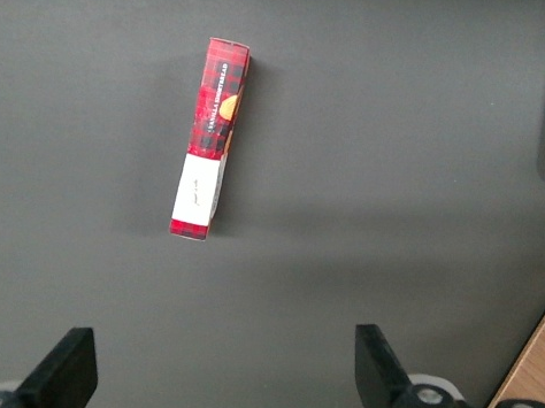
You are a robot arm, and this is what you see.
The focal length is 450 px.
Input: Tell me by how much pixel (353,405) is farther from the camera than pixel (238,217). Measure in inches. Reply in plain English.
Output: That's about 4.4 inches.
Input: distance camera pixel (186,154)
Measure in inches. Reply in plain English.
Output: 21.1 inches, roughly.
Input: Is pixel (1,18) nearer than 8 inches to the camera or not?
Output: no
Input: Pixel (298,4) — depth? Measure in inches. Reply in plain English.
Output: About 19.8 inches from the camera.
